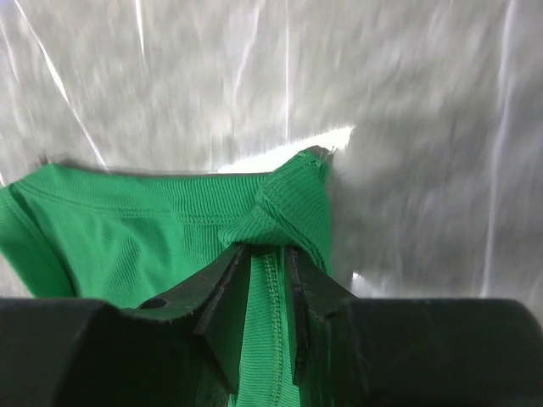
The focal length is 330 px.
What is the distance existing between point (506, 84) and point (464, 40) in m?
0.02

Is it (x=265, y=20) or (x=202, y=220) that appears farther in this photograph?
(x=202, y=220)

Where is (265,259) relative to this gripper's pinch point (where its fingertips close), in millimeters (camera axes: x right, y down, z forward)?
(0, 8, 4)

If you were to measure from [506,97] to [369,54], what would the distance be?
48 millimetres

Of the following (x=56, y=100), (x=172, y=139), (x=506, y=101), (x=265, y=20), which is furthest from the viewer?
(x=56, y=100)

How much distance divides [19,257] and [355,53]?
9.48 inches

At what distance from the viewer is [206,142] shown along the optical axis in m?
0.16

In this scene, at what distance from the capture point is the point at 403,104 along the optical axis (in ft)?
0.40

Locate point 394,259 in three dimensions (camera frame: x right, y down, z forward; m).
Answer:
(0.048, 0.024, 0.138)

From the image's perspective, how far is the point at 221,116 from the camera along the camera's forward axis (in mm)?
152

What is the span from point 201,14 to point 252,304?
0.437 ft

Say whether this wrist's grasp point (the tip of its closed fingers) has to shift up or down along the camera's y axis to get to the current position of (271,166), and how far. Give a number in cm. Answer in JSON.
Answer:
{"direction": "up", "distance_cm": 3.4}

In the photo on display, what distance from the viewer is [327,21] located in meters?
0.12

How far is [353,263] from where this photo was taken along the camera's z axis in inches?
5.74

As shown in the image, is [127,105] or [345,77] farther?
[127,105]

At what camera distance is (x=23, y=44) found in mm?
188

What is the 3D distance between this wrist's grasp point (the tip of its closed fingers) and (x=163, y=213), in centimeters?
6.3

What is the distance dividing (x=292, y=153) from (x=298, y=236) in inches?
1.41

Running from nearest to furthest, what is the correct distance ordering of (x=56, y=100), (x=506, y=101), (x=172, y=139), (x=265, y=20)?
(x=506, y=101), (x=265, y=20), (x=172, y=139), (x=56, y=100)

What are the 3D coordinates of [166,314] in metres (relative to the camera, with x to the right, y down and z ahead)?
(-0.022, 0.022, 0.065)

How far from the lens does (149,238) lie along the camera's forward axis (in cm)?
18.5

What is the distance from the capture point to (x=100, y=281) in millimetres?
211

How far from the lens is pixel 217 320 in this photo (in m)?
0.09

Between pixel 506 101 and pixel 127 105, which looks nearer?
pixel 506 101

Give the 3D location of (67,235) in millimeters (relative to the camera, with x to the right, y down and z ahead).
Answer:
(-136, 22, 213)

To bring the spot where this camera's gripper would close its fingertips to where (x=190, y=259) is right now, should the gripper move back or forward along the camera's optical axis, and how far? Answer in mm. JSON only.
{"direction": "forward", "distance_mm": 27}

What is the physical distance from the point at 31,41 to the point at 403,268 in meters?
0.23
